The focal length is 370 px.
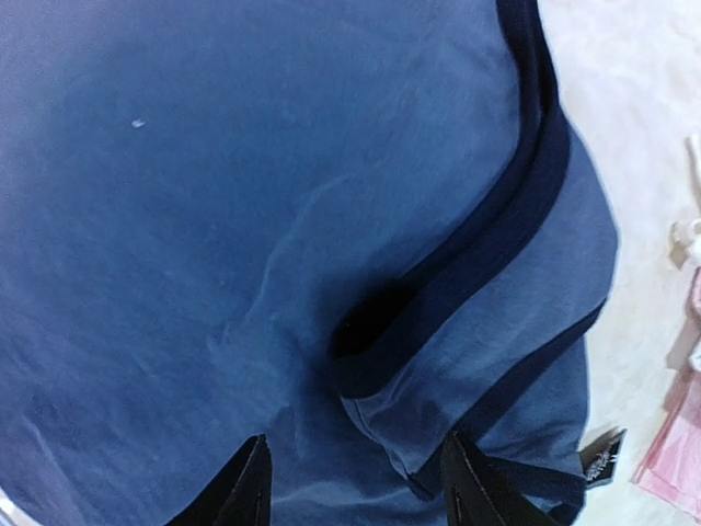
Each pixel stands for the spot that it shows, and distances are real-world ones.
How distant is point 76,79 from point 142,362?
0.164 metres

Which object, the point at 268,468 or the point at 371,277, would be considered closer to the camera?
the point at 268,468

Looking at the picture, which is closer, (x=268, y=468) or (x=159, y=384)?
(x=268, y=468)

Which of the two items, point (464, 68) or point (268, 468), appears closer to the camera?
point (268, 468)

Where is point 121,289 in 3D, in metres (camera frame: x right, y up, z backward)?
(-0.112, -0.014, -0.157)

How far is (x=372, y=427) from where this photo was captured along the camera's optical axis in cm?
14.7

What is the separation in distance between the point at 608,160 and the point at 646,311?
83 mm

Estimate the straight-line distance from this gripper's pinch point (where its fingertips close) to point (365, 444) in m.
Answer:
0.066

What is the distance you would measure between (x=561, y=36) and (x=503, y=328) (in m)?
0.158

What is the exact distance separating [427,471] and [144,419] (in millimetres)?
139

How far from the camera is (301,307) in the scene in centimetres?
15.5

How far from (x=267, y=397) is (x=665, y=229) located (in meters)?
0.223

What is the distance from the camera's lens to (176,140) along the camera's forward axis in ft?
0.512

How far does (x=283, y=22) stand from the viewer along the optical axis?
0.156m

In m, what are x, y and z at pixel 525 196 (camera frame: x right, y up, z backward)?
(0.076, 0.028, -0.150)

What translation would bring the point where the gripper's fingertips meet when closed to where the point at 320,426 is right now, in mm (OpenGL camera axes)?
(-15, -20, -60)

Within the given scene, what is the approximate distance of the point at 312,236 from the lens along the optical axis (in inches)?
6.12

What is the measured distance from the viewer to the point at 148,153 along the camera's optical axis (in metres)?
0.156

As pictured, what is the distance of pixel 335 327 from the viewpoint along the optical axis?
0.507ft

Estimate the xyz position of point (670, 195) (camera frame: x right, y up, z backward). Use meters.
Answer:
(0.179, 0.037, -0.155)

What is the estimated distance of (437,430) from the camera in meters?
0.146

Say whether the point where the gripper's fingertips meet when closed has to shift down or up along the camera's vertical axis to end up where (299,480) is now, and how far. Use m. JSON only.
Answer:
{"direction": "down", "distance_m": 0.047}

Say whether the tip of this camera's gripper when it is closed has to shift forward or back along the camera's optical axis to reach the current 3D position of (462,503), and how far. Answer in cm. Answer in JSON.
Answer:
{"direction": "back", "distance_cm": 1.7}

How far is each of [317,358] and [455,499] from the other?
8.8 cm

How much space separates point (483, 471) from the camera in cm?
6.9
